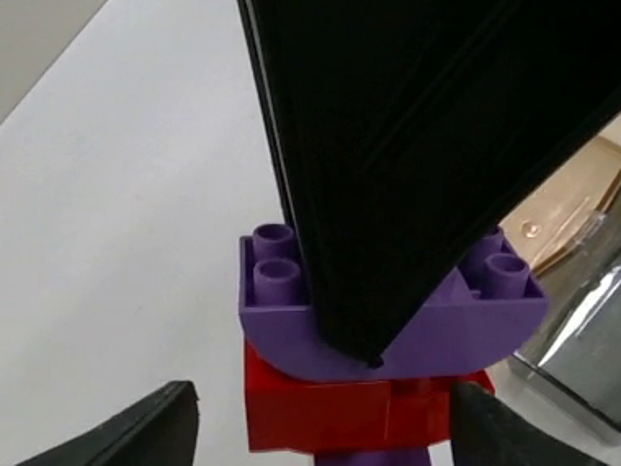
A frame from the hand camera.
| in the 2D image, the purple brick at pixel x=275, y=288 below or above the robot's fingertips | above |
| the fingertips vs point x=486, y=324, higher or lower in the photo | lower |
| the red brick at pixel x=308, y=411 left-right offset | 0.002m to the left |
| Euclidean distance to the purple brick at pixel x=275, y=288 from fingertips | 0.034m |
